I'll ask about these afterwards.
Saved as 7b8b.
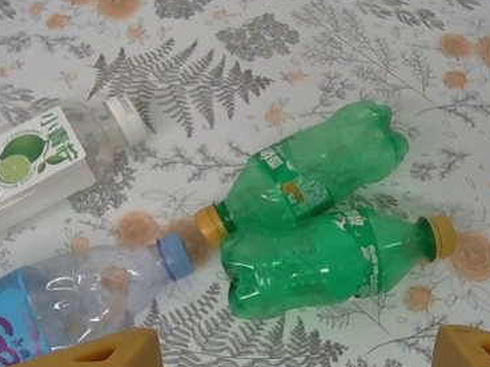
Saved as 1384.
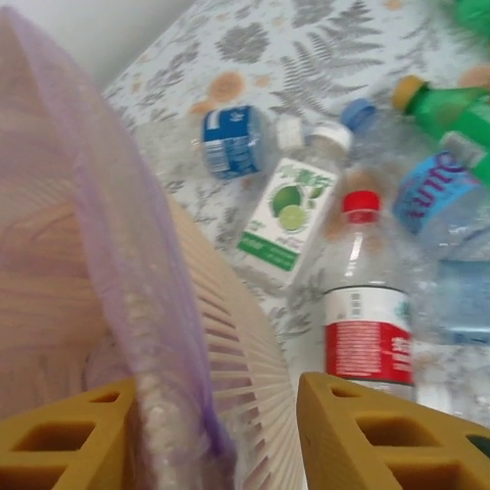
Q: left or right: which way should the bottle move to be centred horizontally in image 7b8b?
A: left
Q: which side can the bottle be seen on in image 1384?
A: right
